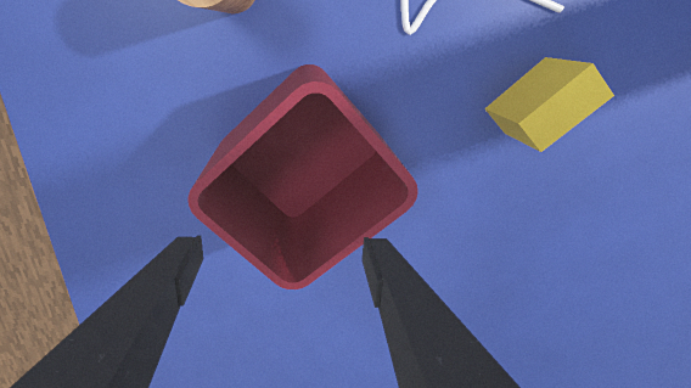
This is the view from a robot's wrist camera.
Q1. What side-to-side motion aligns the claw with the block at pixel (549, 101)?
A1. Close to 5.9 inches right.

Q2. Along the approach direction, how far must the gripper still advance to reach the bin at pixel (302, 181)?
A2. 5.2 inches forward.

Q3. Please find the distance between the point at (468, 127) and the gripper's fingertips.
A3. The fingertips are 7.3 inches from the point at (468, 127).

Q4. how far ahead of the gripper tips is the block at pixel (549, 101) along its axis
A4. 3.7 inches or so.

